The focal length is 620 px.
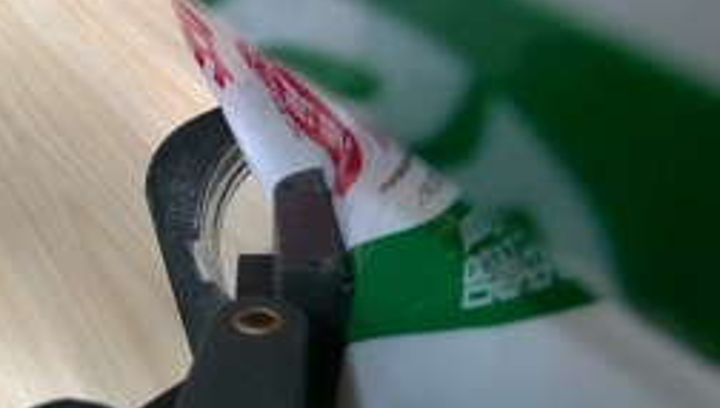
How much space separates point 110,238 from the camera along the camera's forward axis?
23.1 cm

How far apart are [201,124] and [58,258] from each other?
0.12 meters

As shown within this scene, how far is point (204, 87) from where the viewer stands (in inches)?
10.27

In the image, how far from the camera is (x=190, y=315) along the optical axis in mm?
113

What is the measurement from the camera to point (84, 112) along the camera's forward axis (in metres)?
0.26

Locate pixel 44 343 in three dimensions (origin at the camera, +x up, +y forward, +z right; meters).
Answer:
(-0.051, 0.213, -0.115)

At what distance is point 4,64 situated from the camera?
28.4 centimetres

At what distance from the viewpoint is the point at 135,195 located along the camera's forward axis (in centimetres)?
23.9

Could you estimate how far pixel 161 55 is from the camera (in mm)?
274

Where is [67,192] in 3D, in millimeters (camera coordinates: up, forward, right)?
(5, 243, -122)

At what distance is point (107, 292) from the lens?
0.22 m

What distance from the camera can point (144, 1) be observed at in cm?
29.3

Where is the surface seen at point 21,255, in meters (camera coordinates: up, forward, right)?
(-0.021, 0.231, -0.135)

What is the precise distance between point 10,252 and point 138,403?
0.09 meters
